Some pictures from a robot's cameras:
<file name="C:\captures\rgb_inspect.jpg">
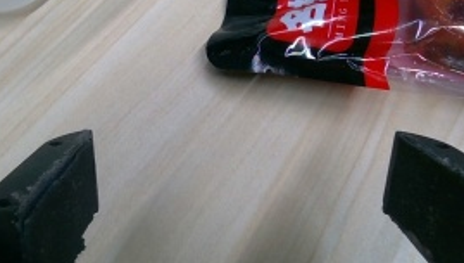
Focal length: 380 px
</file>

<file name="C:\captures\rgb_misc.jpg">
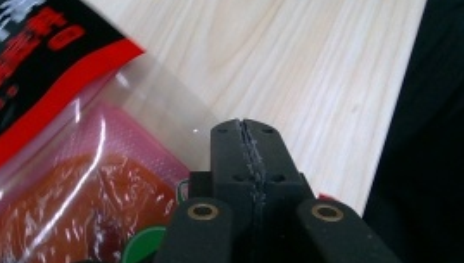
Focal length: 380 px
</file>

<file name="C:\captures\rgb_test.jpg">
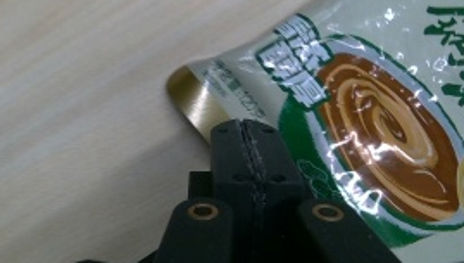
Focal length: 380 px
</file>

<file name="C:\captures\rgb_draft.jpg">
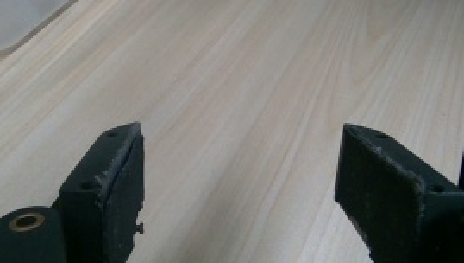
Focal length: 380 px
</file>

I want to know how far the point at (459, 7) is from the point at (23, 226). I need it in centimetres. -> I get 31.5 centimetres.
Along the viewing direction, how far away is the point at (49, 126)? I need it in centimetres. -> I'd say 16.5 centimetres.
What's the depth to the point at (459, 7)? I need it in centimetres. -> Its depth is about 28.1 centimetres.
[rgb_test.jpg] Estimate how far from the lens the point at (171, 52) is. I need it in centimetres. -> 13.5 centimetres or so.
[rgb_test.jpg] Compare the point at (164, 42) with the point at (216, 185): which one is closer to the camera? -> Should be the point at (216, 185).
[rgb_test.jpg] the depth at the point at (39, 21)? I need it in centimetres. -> Approximately 13.1 centimetres.
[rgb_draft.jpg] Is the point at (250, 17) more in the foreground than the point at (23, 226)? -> nope
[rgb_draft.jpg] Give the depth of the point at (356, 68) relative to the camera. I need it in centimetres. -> About 22.7 centimetres from the camera.
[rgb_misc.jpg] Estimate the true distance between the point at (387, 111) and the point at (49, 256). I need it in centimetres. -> It comes to 12.5 centimetres.
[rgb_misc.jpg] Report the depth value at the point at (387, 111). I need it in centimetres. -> It's about 14.5 centimetres away.
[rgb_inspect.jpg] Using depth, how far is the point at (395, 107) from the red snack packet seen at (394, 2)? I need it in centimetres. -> 4.2 centimetres
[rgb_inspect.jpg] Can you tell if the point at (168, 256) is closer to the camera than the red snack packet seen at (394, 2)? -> yep
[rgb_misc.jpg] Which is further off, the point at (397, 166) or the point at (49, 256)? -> It would be the point at (397, 166).
